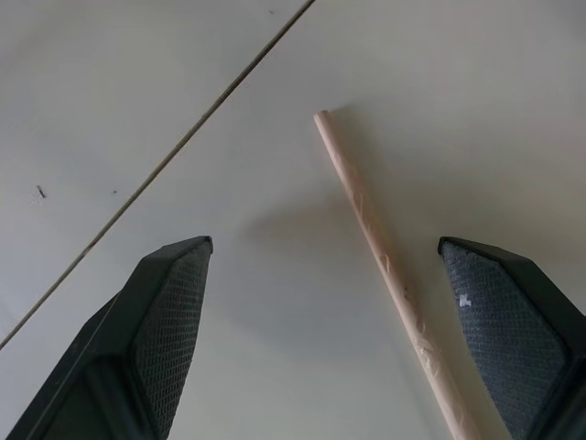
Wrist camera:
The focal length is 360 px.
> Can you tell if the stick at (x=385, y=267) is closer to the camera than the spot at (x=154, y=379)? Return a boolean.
false
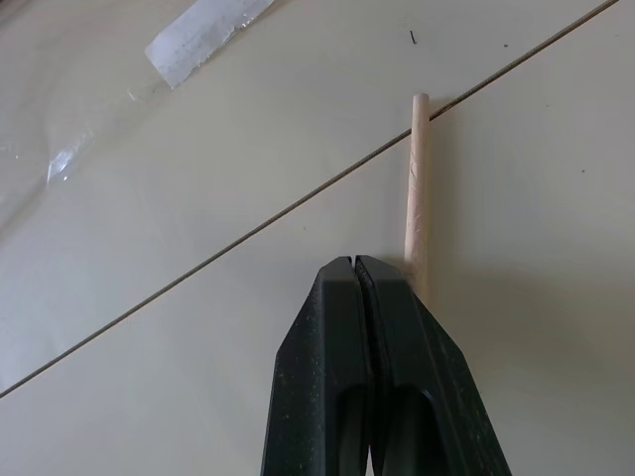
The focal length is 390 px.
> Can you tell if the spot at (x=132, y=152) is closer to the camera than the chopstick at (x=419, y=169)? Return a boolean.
false
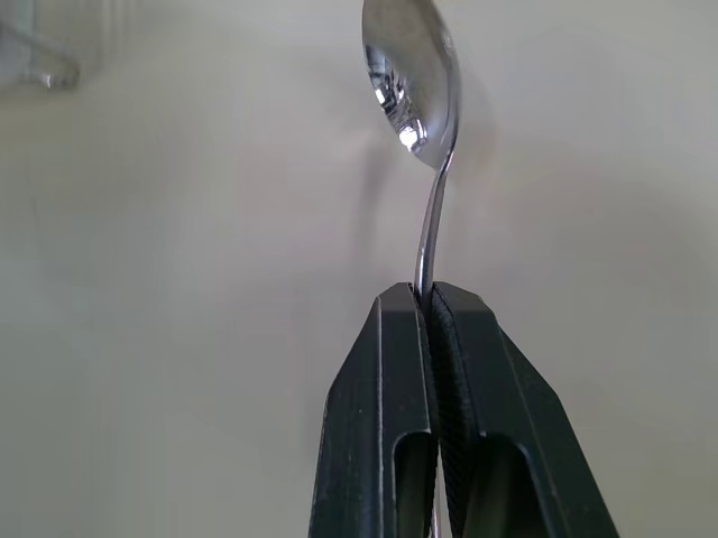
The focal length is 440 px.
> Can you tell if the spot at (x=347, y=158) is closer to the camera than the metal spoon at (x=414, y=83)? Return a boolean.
false
